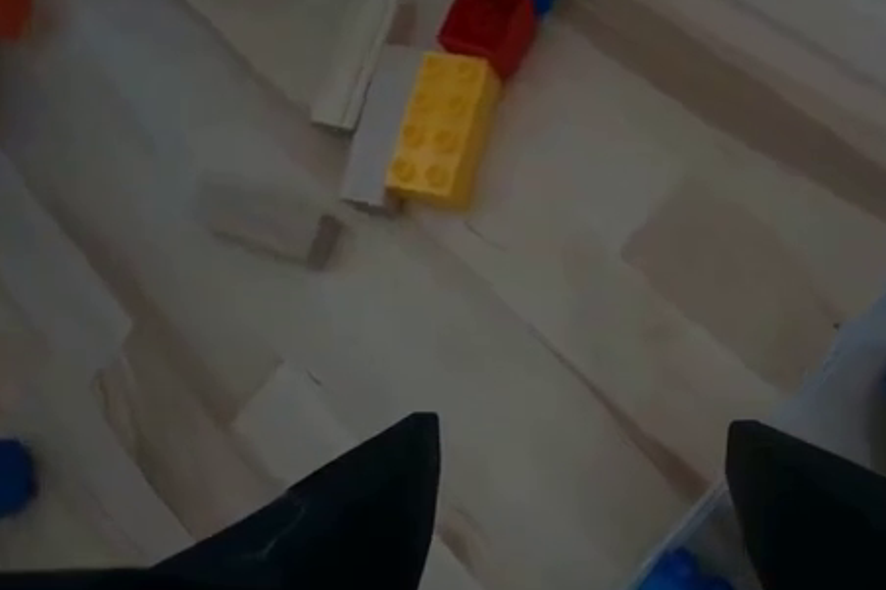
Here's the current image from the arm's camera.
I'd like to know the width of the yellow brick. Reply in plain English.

About 3.6 cm across.

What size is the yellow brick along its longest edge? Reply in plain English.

6.5 cm or so.

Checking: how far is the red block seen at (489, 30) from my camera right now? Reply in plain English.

I'd say 27.3 cm.

